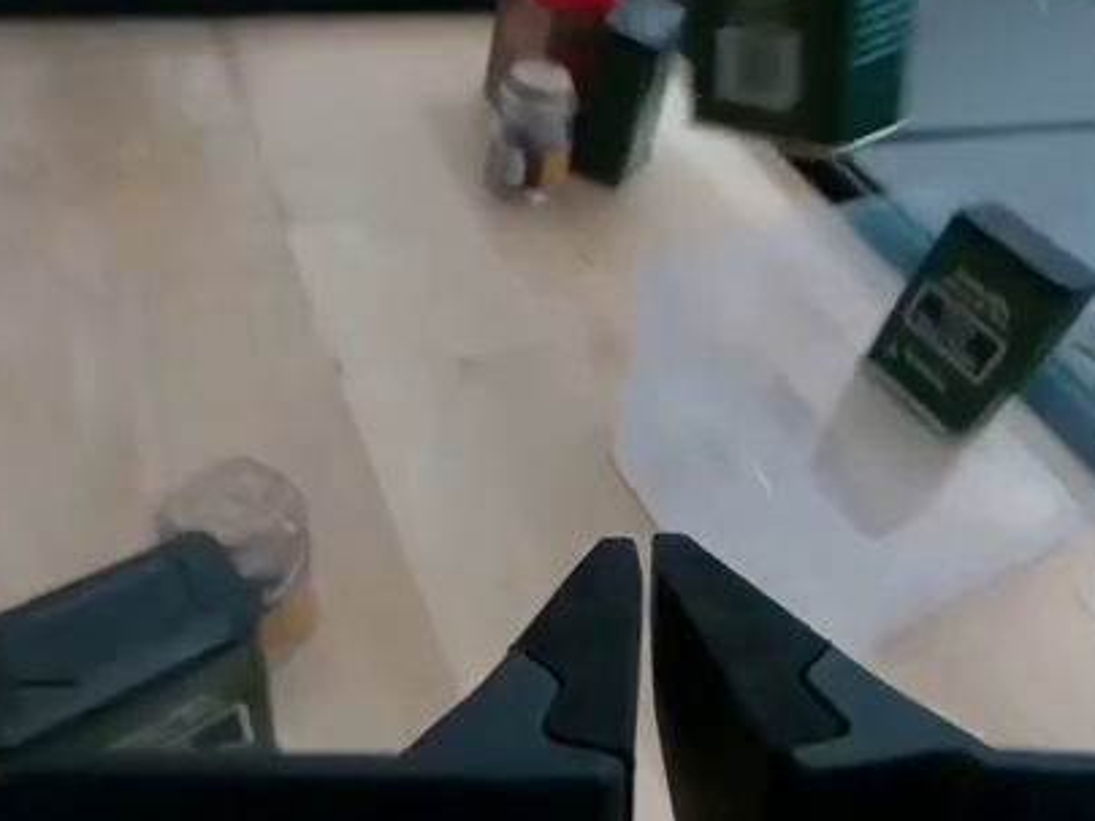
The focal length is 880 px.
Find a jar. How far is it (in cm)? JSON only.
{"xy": [535, 98], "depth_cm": 42.0}
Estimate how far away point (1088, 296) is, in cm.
33.4
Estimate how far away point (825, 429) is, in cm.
37.8
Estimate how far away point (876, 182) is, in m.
0.504
